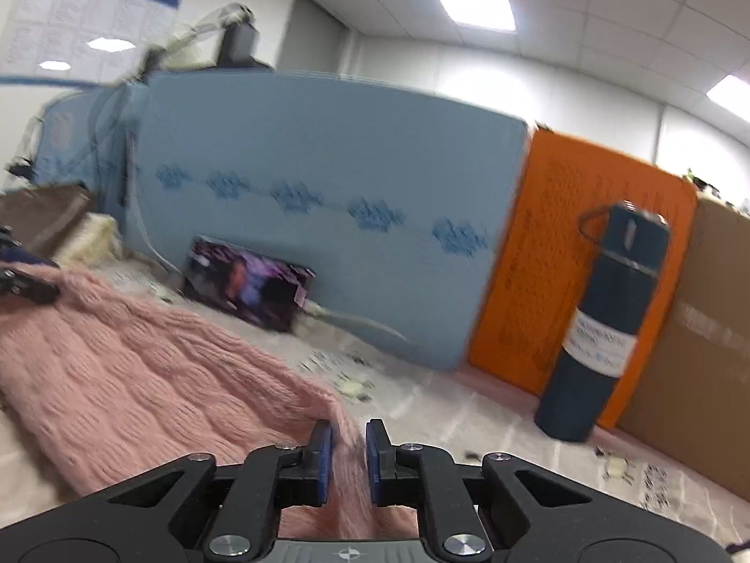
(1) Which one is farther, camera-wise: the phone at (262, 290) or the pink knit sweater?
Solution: The phone
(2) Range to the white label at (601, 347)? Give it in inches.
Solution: ~11.7 in
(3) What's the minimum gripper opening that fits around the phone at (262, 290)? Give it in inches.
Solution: ~2.8 in
